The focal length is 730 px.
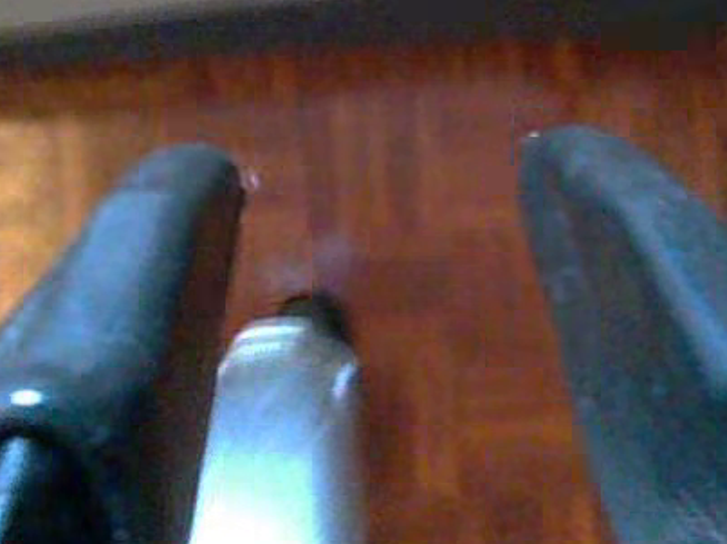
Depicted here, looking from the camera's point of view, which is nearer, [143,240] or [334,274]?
[143,240]

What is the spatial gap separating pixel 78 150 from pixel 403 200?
0.30m

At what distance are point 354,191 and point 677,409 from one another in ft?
1.97

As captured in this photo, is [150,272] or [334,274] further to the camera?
[334,274]

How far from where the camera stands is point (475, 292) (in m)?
0.67

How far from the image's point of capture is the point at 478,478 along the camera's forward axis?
0.70 m

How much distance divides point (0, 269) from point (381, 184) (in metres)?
0.37

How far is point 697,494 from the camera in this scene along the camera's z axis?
0.06 m

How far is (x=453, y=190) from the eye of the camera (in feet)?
2.15

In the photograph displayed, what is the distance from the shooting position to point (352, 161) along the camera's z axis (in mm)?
651

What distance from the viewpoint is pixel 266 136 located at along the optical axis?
64.8cm

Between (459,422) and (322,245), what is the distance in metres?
0.21

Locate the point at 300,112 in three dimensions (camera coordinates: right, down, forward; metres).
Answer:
(-0.057, -0.143, 0.643)

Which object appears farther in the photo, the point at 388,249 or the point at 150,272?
the point at 388,249

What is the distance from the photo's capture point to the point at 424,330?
26.75 inches

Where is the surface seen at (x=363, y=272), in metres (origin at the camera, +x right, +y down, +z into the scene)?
(-0.001, 0.001, 0.671)

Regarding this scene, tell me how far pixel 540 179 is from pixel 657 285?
0.03 m

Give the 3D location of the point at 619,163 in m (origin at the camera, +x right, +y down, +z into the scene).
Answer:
(0.028, -0.012, 0.079)

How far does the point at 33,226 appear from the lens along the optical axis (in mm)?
679

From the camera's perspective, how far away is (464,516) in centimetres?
71.2

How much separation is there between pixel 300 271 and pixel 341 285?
1.60 inches
